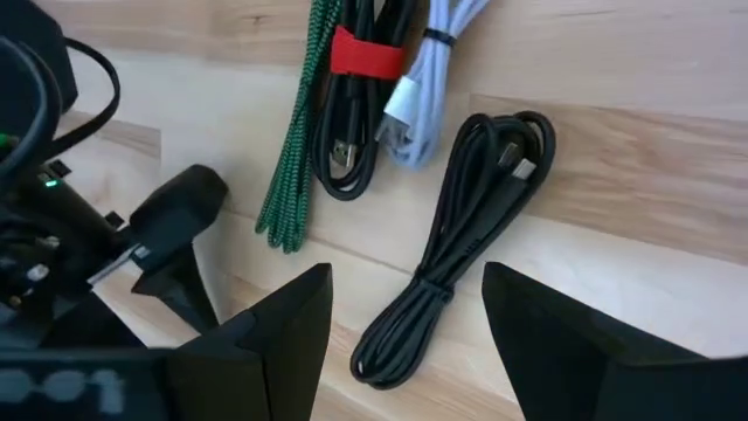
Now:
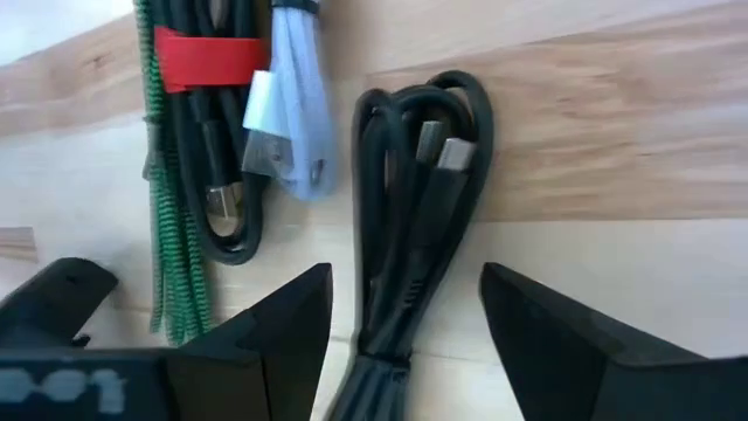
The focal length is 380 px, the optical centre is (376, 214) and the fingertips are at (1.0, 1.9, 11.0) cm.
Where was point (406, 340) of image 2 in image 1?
[456, 278]
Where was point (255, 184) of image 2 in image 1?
[374, 148]
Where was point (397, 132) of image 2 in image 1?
[493, 147]
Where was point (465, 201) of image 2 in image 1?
[521, 200]
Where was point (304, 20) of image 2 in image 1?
[445, 51]
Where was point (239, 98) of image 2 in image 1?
[378, 87]
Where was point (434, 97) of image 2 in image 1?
[519, 129]
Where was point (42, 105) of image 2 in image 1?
[199, 38]
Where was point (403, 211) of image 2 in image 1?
[480, 193]
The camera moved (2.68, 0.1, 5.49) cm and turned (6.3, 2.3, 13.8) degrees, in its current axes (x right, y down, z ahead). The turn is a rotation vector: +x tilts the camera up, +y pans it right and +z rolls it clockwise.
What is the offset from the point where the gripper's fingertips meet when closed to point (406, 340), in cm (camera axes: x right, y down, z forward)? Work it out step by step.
Same point in image 1: (456, 278)
Lens distortion: small
With the camera's turn undone = (456, 278) rotated by (-6.3, -2.3, -13.8) degrees = (460, 301)
Shift in x = 460 - 406 = 54 px
Pixels from centre = 460 - 376 = 84 px
Depth = (focal length · move right - pixels from centre · move ahead) / shift = (380 · 2.68 - 84 · 5.49) / 54 = (1018.4 - 461.16) / 54 = 557.24 / 54 = 10.3 cm
Right of the camera = (x - centre x) · depth / focal length = (406 - 376) · 10.3 / 380 = 0.8 cm
Down from the camera = (y - centre y) · depth / focal length = (340 - 214) · 10.3 / 380 = 3.4 cm
Offset = (right, down, depth) - fingertips = (0.8, 3.4, 10.3) - (1.0, 1.9, 11.0) = (-0.2, 1.5, -0.7) cm
Would closing now pinch that exact spot? maybe
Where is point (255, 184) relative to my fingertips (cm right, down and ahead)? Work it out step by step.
Same point in image 1: (374, 148)
Lens distortion: small
With the camera's turn undone = (374, 148) rotated by (-6.3, -2.3, -13.8) degrees = (348, 194)
Shift in x = 348 - 255 = 93 px
Pixels from centre = 348 - 376 = -28 px
Depth = (focal length · move right - pixels from centre · move ahead) / shift = (380 · 2.68 - (-28) · 5.49) / 93 = (1018.4 - (-153.72)) / 93 = 1172.12 / 93 = 12.6 cm
Right of the camera = (x - centre x) · depth / focal length = (255 - 376) · 12.6 / 380 = -4.0 cm
Down from the camera = (y - centre y) · depth / focal length = (184 - 214) · 12.6 / 380 = -1.0 cm
Offset = (right, down, depth) - fingertips = (-4.0, -1.0, 12.6) - (1.0, 1.9, 11.0) = (-5.0, -2.9, 1.6) cm
Would closing now pinch that exact spot? no
